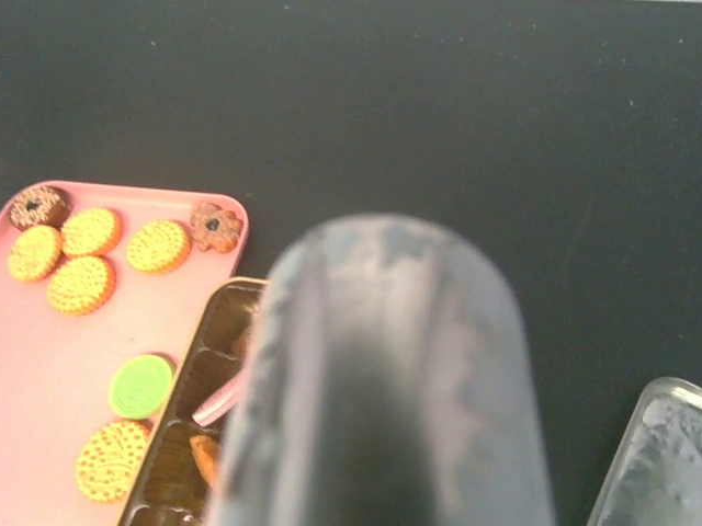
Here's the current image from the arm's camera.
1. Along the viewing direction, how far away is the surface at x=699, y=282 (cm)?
31.8 cm
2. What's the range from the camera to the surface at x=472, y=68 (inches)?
18.1 in
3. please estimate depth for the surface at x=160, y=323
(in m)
0.355 m
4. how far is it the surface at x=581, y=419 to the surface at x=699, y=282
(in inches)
5.4 in
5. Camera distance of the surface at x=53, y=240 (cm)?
38.7 cm
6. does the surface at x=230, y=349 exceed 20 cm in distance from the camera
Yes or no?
yes
